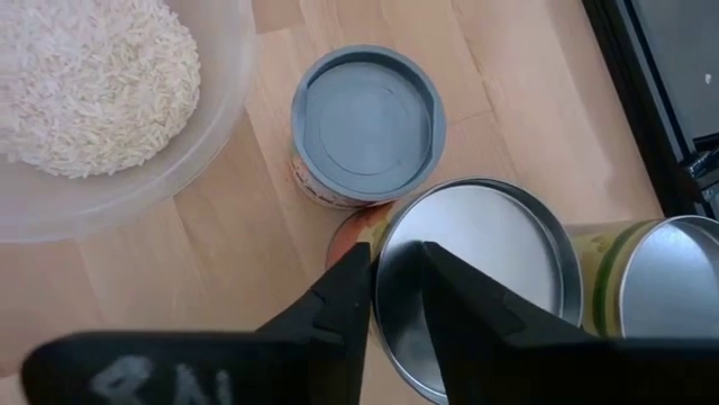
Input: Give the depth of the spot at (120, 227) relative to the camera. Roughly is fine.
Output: 17 cm
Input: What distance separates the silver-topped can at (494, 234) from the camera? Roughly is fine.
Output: 12 cm
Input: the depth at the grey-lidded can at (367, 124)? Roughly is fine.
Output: 14 cm
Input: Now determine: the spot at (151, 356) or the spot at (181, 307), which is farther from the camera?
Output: The spot at (181, 307)
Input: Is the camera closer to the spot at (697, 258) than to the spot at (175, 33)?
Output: Yes
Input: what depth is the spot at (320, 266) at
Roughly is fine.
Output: 19 cm
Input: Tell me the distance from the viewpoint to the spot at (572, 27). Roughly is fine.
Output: 25 cm
